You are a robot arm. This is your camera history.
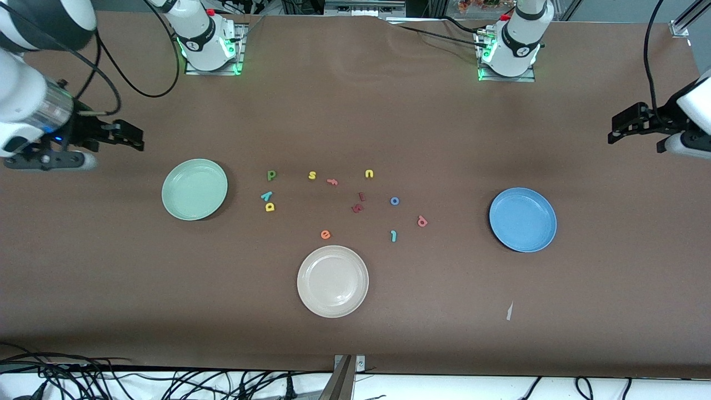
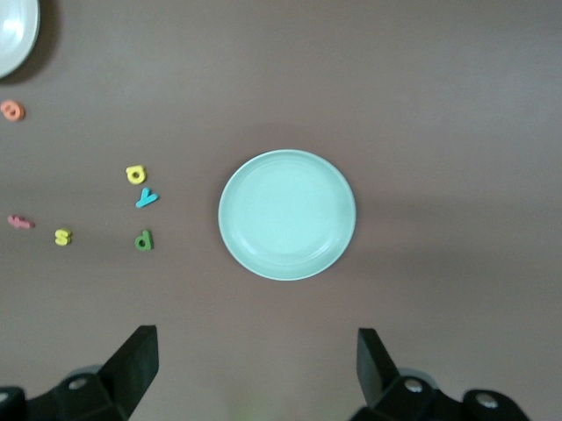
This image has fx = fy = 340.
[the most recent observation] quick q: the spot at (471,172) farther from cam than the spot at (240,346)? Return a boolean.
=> false
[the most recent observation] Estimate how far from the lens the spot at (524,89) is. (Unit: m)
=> 0.469 m
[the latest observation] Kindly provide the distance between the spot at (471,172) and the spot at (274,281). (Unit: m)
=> 0.342 m
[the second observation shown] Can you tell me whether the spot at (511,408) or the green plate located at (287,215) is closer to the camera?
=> the spot at (511,408)
